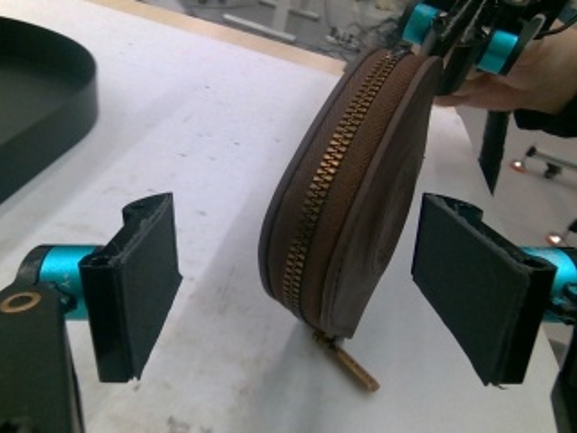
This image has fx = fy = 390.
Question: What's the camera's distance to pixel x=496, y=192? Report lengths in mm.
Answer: 1695 mm or so.

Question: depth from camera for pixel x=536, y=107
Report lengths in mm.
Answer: 298 mm, roughly.

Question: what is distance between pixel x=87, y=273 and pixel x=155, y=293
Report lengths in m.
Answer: That's roughly 0.022 m.

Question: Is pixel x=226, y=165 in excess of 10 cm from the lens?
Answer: Yes

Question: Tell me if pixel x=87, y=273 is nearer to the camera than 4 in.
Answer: Yes

